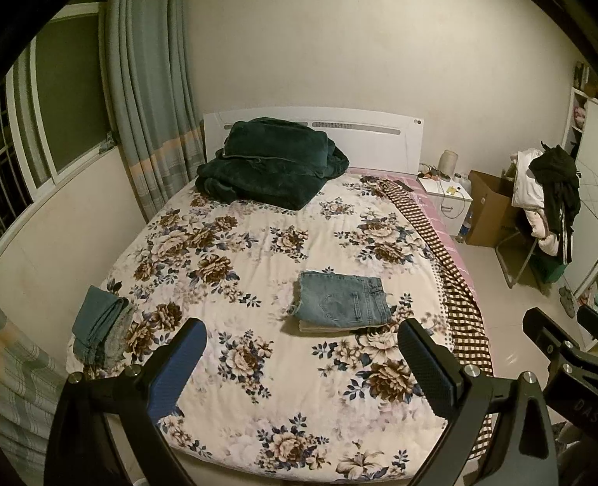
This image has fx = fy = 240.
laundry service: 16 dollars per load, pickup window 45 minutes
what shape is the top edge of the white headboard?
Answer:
long, gently curved
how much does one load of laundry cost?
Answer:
one load costs 16 dollars.
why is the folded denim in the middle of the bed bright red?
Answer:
it isn't red, the folded denim is blue.
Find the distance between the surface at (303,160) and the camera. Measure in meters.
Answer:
approximately 1.62 m
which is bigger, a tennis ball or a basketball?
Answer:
a basketball
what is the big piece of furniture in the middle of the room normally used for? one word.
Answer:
sleeping
